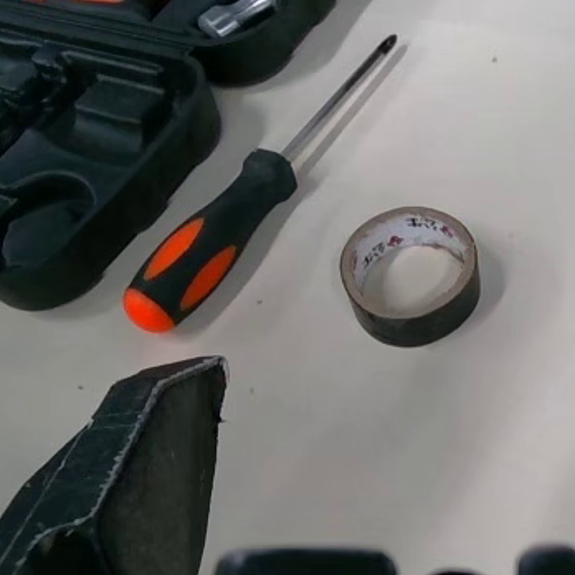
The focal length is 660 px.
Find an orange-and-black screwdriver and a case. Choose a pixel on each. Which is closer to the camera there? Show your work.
Orange-and-black screwdriver: pixel (184, 271), depth ≈ 24.7 cm
Case: pixel (37, 131), depth ≈ 31.5 cm
Comparison: 24.7 < 31.5
Answer: orange-and-black screwdriver
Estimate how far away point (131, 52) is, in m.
0.318
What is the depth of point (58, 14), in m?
0.341
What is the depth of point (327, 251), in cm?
26.4
